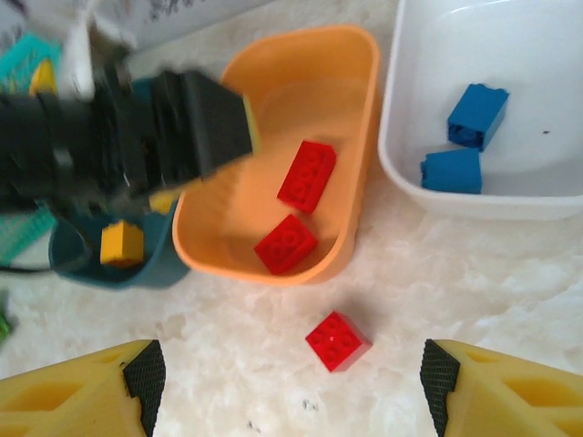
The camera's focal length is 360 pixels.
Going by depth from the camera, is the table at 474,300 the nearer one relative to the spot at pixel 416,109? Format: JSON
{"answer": true}

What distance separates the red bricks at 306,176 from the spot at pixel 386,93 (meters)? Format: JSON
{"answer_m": 0.101}

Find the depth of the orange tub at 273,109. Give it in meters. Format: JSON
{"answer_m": 0.405}

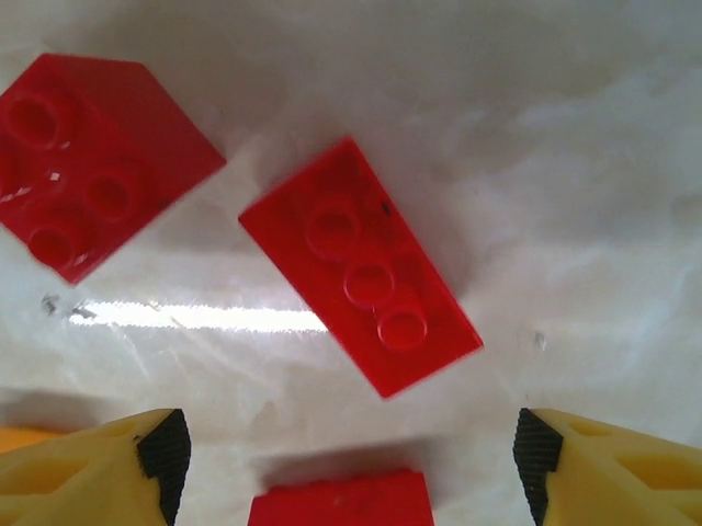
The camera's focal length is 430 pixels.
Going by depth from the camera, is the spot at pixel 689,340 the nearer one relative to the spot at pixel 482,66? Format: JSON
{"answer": false}

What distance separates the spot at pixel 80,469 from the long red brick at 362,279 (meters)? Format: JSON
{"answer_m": 0.065}

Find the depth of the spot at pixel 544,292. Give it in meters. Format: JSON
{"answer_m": 0.134}

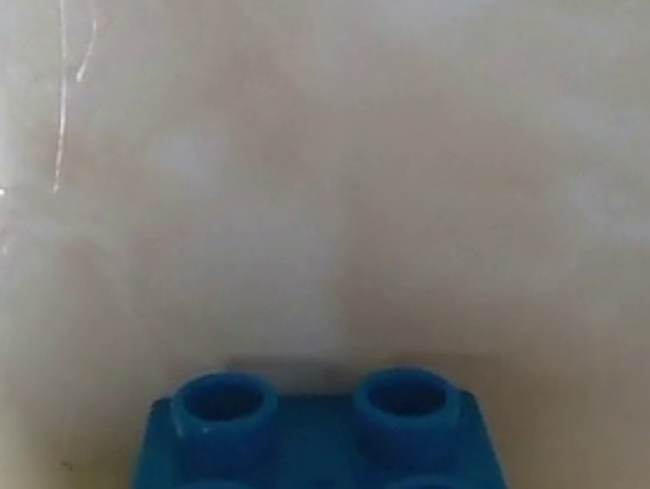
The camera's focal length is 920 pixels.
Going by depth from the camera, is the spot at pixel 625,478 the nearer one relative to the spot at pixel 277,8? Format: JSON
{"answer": false}

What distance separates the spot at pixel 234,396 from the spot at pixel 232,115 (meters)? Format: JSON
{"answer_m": 0.025}

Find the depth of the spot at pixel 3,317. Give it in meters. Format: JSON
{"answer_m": 0.086}

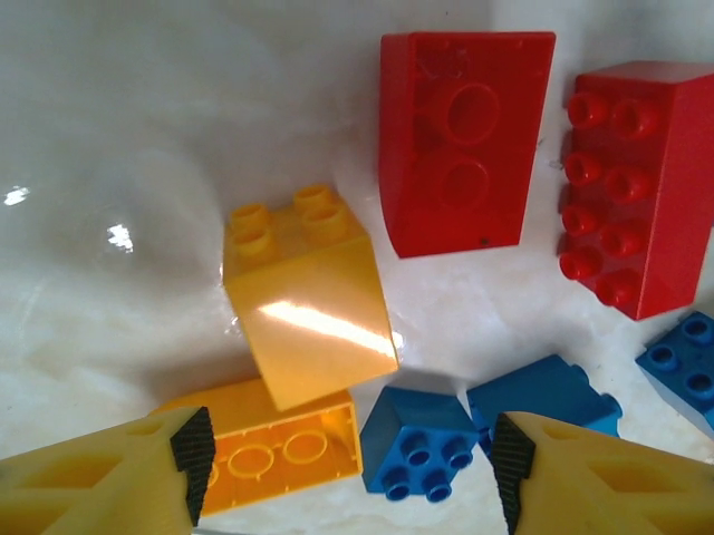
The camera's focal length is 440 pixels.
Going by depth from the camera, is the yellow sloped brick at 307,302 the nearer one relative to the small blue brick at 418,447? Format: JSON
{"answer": true}

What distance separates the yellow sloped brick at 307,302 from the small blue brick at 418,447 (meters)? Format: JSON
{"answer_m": 0.074}

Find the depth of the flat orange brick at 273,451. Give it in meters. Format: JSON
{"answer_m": 0.133}

